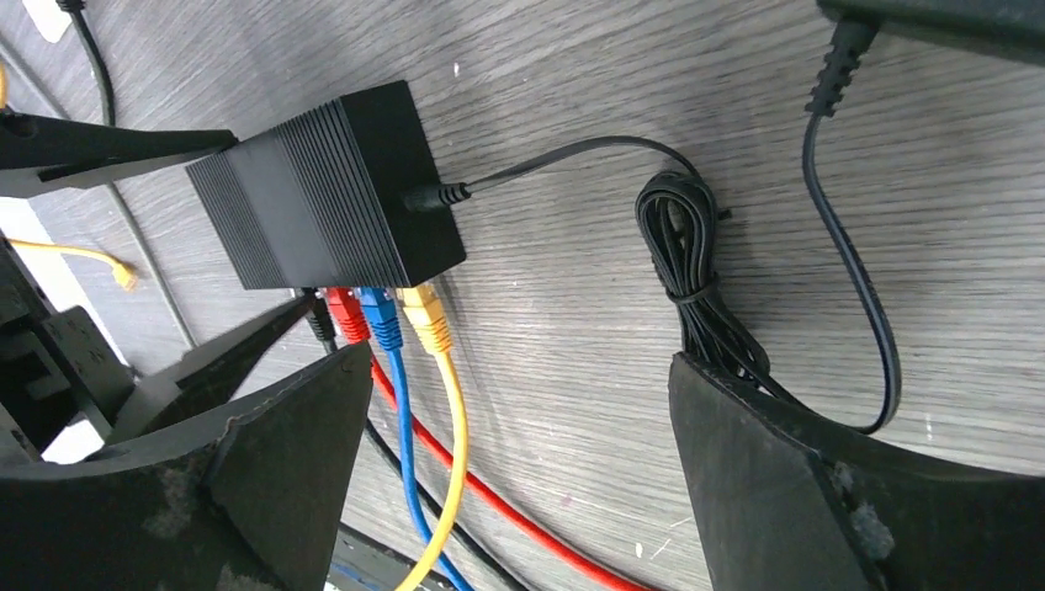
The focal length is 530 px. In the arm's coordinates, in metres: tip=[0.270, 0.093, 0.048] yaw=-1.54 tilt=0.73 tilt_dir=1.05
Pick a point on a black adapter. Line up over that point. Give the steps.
Black adapter: at (302, 190)
Where the gripper would land: (586, 302)
Offset right in the picture ≈ -0.106 m
Offset up in the picture ≈ 0.024 m
Picture right, in the arm's axes = (cos(yaw), sin(yaw)) = (cos(-1.54), sin(-1.54)) = (0.031, -1.000)
Picture up, in the arm's axes = (-sin(yaw), cos(yaw)) = (1.000, 0.031)
Move = offset right * picture right + offset up * picture up = -0.106 * (0.031, -1.000) + 0.024 * (1.000, 0.031) = (0.021, 0.107) m
New position = tip + move = (0.270, 0.093) + (0.021, 0.107) = (0.291, 0.200) m
Length of the move = sqrt(0.021^2 + 0.107^2) = 0.109 m
Lined up before the move (within 0.02 m)? 0.109 >= 0.02, so no
